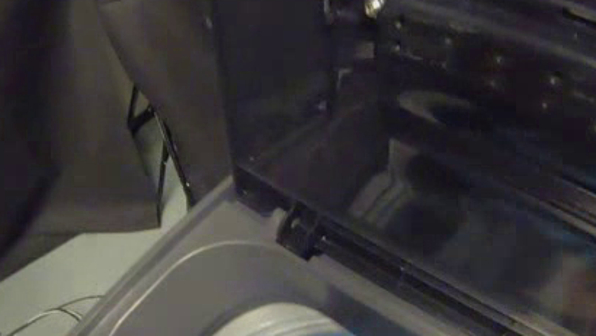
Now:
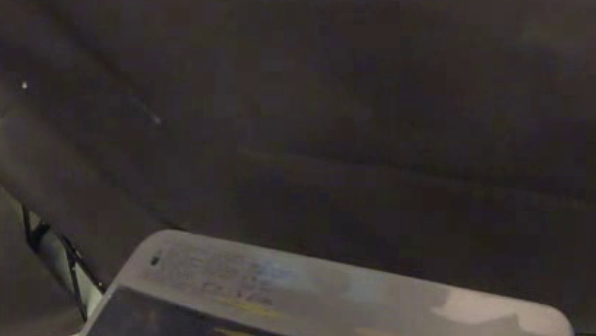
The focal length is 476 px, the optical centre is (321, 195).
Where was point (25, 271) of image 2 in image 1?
[115, 152]
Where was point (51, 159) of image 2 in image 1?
[180, 48]
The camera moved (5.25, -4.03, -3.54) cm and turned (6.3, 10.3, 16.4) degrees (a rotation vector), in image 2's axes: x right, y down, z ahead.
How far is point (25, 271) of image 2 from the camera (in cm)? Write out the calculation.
Same point in image 1: (115, 152)
Lens distortion: too large to triangulate
Depth ≈ 110.2 cm
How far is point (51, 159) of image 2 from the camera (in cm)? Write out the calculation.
Same point in image 1: (180, 48)
Lens distortion: too large to triangulate
Depth ≈ 85.3 cm
